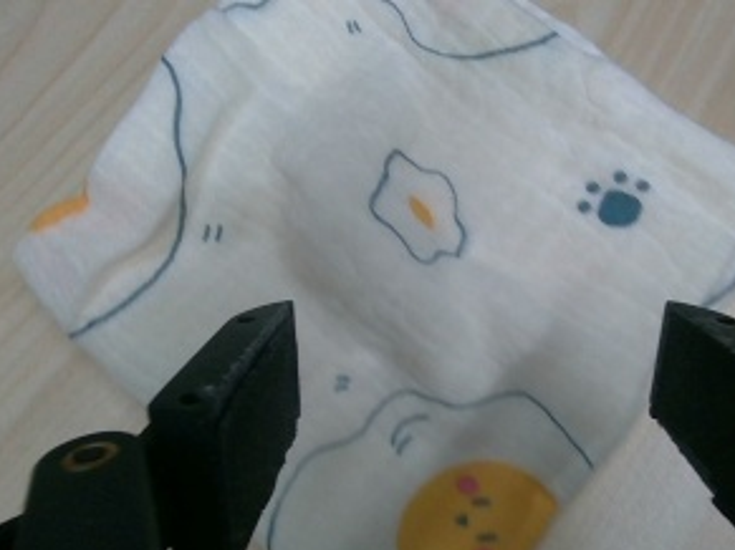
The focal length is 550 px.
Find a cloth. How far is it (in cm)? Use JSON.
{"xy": [395, 162], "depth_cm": 15.7}
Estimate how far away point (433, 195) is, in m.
0.154
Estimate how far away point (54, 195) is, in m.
0.155
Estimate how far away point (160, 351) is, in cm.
14.3
